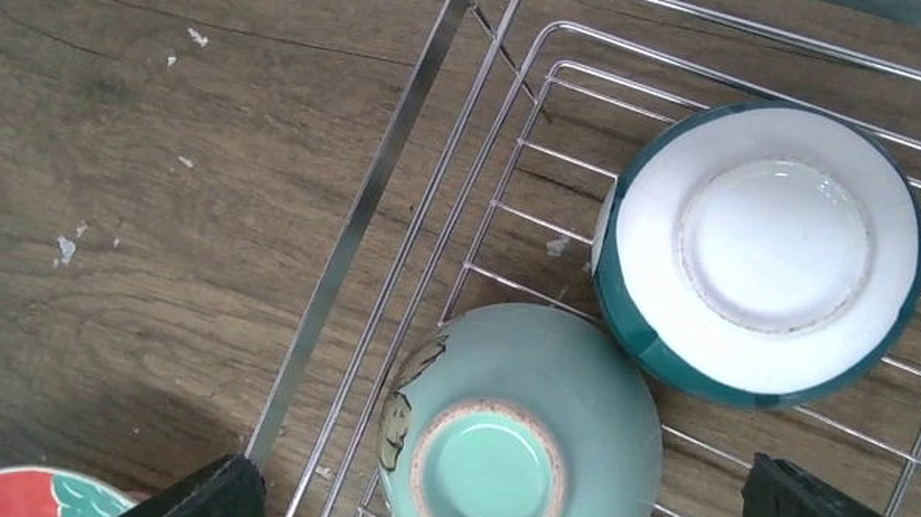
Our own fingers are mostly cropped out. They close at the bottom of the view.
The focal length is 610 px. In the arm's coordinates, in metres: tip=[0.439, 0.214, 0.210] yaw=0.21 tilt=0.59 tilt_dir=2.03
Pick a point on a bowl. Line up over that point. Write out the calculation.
Bowl: pixel (522, 438)
Where the gripper would land: (556, 421)
Error right in the picture ≈ -0.010 m
Error up in the picture ≈ -0.006 m
Picture right, in the arm's axes = (cos(yaw), sin(yaw)) = (cos(0.21), sin(0.21)) = (0.978, 0.208)
Picture up, in the arm's axes = (-sin(yaw), cos(yaw)) = (-0.208, 0.978)
Move = error right * picture right + error up * picture up = -0.010 * (0.978, 0.208) + (-0.006) * (-0.208, 0.978) = (-0.009, -0.008) m
Target = tip + move = (0.439, 0.214) + (-0.009, -0.008) = (0.430, 0.206) m
Length of the move = sqrt((-0.009)^2 + (-0.008)^2) = 0.012 m
Lined up already (within 0.02 m)? 0.012 < 0.02, so yes
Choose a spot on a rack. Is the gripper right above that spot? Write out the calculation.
Rack: pixel (567, 76)
Where the gripper would land: (556, 421)
Error right in the picture ≈ 0.002 m
Error up in the picture ≈ 0.156 m
Picture right, in the arm's axes = (cos(yaw), sin(yaw)) = (cos(0.21), sin(0.21)) = (0.978, 0.208)
Picture up, in the arm's axes = (-sin(yaw), cos(yaw)) = (-0.208, 0.978)
Move = error right * picture right + error up * picture up = 0.002 * (0.978, 0.208) + 0.156 * (-0.208, 0.978) = (-0.030, 0.153) m
Target = tip + move = (0.439, 0.214) + (-0.030, 0.153) = (0.409, 0.367) m
Length of the move = sqrt((-0.030)^2 + 0.153^2) = 0.156 m
Lined up (within 0.02 m)? 0.156 >= 0.02, so no
